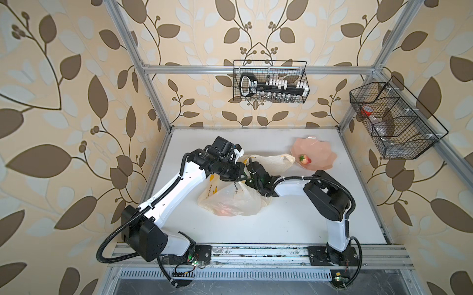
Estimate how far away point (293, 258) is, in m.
0.749
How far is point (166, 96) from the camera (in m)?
1.083
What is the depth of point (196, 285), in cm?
69.3
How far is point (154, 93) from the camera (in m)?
1.048
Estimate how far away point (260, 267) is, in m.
0.732
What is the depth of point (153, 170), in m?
1.084
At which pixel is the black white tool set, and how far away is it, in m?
(265, 89), 0.854 m
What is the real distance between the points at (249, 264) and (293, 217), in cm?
27.8
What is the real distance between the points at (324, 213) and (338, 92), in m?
0.790
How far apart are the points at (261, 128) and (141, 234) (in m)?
0.971
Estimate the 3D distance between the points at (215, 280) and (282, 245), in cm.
30.4
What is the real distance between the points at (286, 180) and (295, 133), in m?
0.628
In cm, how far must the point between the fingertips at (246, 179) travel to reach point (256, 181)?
4.1
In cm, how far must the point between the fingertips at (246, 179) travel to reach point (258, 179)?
4.8
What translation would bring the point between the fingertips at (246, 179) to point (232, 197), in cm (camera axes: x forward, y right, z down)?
0.1, -6.0, 7.2
